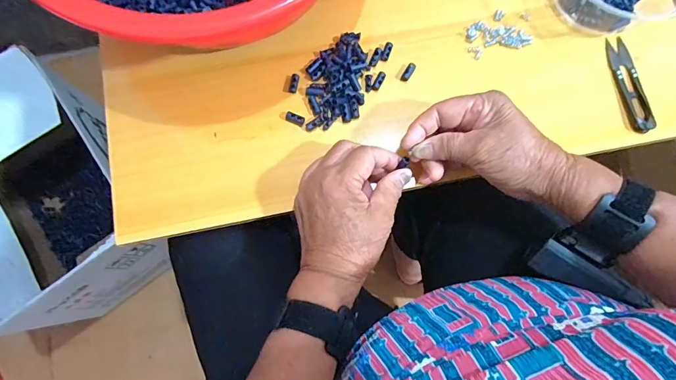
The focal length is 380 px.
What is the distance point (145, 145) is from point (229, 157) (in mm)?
84

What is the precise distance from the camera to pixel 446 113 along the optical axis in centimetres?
32.0

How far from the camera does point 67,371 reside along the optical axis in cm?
80.0

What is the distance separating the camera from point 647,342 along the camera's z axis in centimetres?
17.4

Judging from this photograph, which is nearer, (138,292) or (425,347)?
(425,347)

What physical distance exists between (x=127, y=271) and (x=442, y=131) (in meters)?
0.631

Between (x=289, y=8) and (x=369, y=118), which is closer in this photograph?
(x=289, y=8)

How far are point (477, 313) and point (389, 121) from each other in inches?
7.70

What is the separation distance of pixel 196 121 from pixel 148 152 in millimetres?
54

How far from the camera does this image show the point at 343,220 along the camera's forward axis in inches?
11.69

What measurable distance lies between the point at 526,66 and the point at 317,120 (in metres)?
0.224

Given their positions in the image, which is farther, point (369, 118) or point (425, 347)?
point (369, 118)

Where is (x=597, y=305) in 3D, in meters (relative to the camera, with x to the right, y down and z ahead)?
(0.179, 0.080, 0.264)

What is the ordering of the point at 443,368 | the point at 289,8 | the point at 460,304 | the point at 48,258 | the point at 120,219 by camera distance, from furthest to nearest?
the point at 48,258, the point at 120,219, the point at 289,8, the point at 460,304, the point at 443,368

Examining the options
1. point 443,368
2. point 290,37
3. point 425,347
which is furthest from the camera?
point 290,37

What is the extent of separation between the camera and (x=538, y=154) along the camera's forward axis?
0.971 ft

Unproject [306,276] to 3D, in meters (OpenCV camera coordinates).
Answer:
(-0.025, 0.068, 0.300)

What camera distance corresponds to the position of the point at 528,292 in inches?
11.11

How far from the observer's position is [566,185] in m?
0.286

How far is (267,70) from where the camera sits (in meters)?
0.388

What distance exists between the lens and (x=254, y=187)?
1.192 feet

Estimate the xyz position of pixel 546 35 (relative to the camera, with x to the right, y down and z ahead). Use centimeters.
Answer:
(21.4, -15.8, 39.0)

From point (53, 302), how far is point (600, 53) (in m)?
0.821
